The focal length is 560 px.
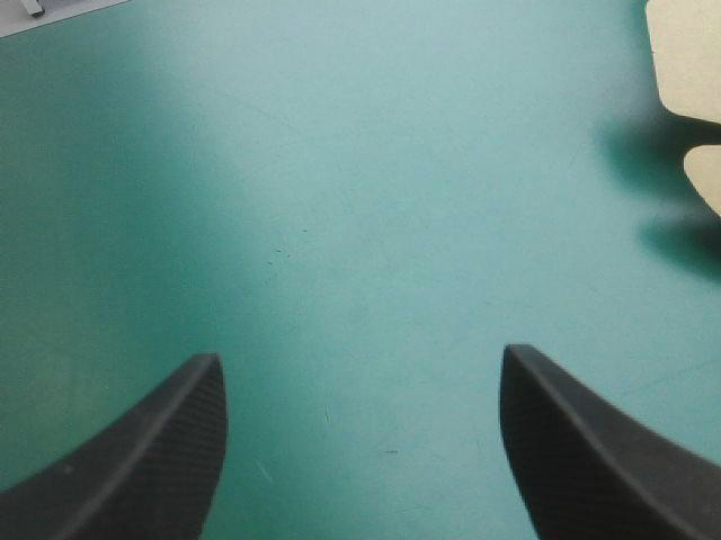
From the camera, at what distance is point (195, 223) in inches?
19.89

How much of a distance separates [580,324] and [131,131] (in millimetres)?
462

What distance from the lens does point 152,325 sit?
45.2 cm

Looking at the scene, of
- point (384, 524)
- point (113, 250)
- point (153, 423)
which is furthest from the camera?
point (113, 250)

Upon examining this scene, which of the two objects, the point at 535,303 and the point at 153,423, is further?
the point at 535,303

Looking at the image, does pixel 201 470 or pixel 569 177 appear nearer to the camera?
pixel 201 470

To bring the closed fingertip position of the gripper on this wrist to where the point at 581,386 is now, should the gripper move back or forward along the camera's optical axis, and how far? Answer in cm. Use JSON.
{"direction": "back", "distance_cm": 2.3}

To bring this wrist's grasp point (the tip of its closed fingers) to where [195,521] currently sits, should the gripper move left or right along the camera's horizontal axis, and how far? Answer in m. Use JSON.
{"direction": "left", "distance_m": 0.030}

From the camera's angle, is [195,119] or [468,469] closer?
[468,469]

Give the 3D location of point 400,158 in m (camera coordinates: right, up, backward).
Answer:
(0.042, 0.081, -0.532)

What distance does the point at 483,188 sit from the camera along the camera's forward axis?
1.659 ft

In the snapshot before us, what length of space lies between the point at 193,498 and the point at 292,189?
0.431m

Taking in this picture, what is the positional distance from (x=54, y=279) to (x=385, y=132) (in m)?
0.328

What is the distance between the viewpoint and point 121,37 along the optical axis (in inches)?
25.91

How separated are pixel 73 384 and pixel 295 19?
458 millimetres

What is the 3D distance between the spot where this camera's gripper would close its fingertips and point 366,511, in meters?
0.287

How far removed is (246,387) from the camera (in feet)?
1.373

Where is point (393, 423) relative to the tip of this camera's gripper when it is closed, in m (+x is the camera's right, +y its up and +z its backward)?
(0.025, -0.098, -0.277)

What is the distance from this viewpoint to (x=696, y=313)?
42.9 cm

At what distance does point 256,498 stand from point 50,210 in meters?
0.332

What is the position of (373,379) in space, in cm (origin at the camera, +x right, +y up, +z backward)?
(1.3, -10.3, -41.5)

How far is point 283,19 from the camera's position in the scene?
65.9 centimetres

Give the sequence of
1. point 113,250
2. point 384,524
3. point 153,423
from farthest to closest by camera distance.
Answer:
point 113,250, point 384,524, point 153,423

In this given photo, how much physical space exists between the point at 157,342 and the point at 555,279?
12.70 inches

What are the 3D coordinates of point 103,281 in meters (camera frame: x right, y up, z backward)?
(-0.215, -0.034, -0.478)

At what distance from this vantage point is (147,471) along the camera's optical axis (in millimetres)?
81

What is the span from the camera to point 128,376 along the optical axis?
1.410ft
